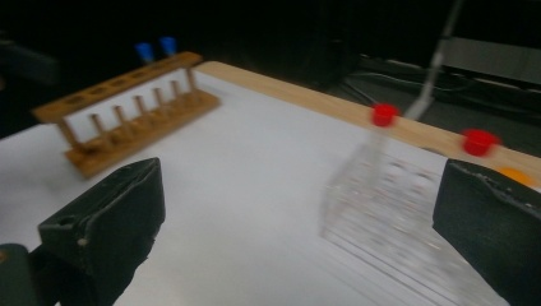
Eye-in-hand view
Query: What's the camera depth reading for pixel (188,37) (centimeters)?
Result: The camera is separated from pixel (188,37) by 129.6 cm.
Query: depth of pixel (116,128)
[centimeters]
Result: Pixel (116,128) appears at a camera distance of 42.8 cm.
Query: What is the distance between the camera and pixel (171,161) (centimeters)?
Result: Pixel (171,161) lies at roughly 38.7 cm from the camera.
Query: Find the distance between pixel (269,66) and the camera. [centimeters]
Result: The distance from the camera to pixel (269,66) comes out to 164.9 cm.
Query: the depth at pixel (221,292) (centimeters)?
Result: The camera sees pixel (221,292) at a depth of 24.6 cm.
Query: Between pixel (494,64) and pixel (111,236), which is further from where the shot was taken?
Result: Comparing pixel (494,64) and pixel (111,236), the more distant object is pixel (494,64).
